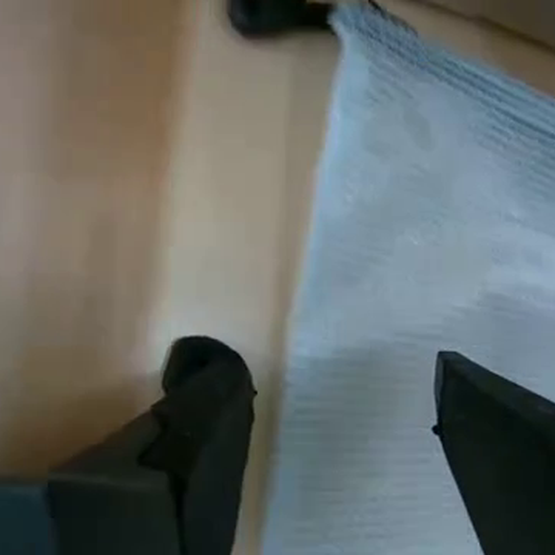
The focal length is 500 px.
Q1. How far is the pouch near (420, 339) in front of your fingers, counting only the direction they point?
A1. 1.8 cm.

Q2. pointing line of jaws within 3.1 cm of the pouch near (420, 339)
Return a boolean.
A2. True

